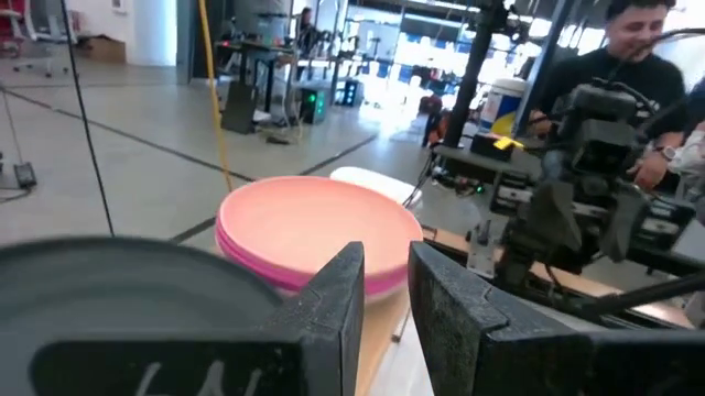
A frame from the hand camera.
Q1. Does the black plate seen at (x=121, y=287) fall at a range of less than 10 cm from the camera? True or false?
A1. False

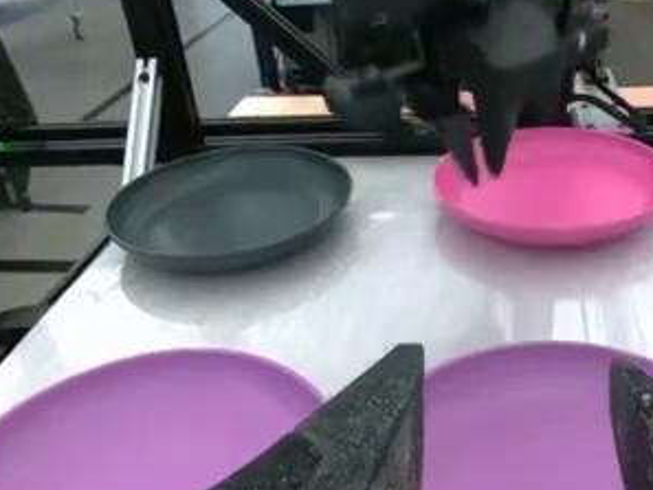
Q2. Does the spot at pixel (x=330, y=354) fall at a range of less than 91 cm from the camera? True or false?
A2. True

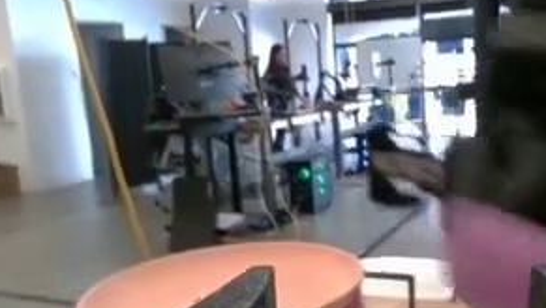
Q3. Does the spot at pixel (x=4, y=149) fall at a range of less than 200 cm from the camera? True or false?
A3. False

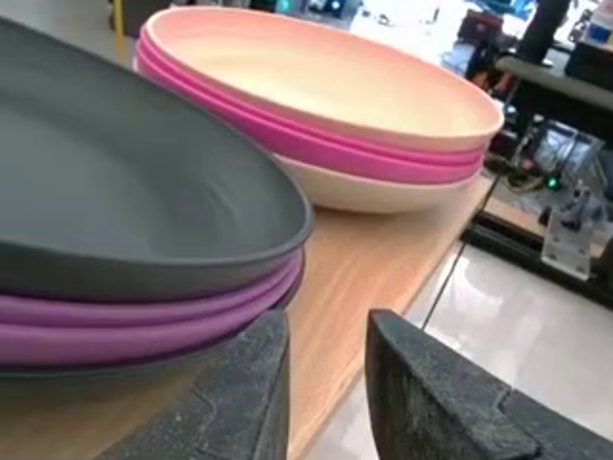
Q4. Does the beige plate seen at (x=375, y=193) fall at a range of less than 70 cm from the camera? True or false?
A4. True

